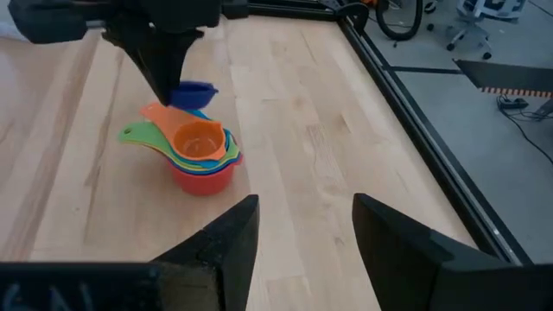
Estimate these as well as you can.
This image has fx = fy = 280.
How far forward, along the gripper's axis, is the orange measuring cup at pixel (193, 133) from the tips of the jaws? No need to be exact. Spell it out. two hundred twenty-six millimetres
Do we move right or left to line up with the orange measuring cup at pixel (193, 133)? left
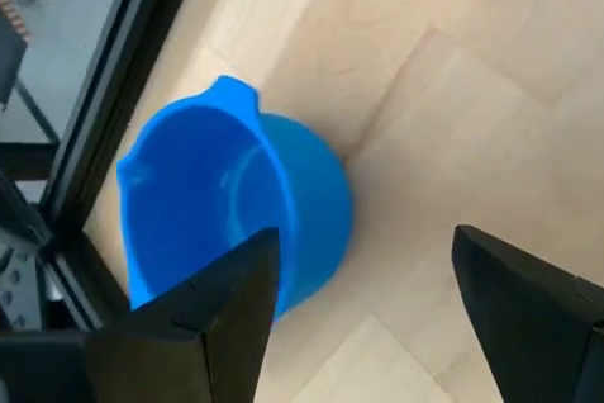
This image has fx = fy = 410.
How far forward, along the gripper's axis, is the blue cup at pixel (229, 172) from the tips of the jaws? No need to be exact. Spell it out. seventy millimetres
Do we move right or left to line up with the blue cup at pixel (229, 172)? left
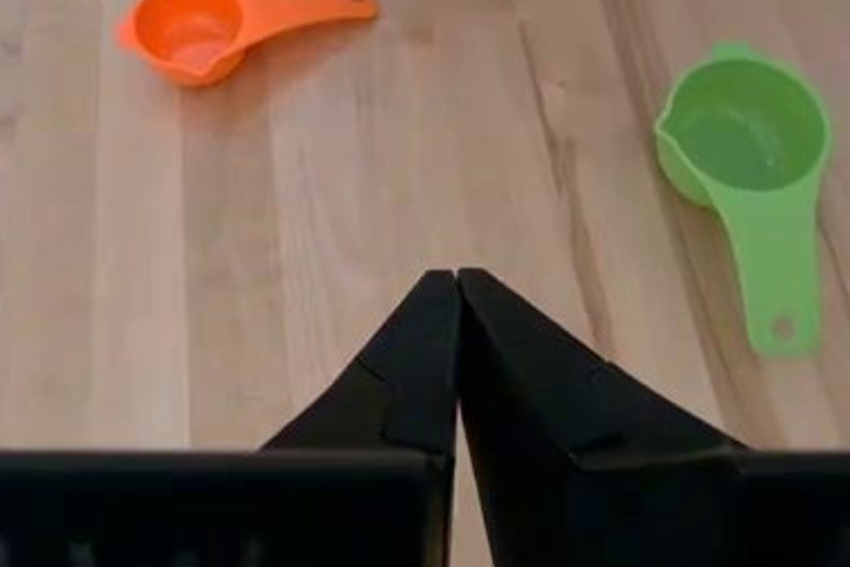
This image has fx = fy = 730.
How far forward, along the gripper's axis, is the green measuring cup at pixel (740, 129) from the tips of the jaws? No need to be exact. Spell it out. two hundred forty-nine millimetres
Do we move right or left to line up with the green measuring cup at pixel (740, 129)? right
